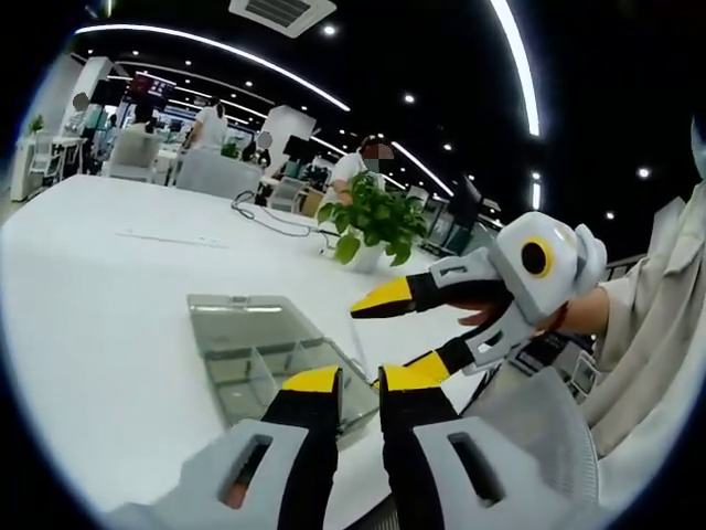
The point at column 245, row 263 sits 0.469 m from the camera.
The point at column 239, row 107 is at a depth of 4.499 m.
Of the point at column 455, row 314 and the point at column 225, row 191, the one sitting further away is the point at column 225, row 191.
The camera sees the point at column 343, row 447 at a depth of 0.181 m.
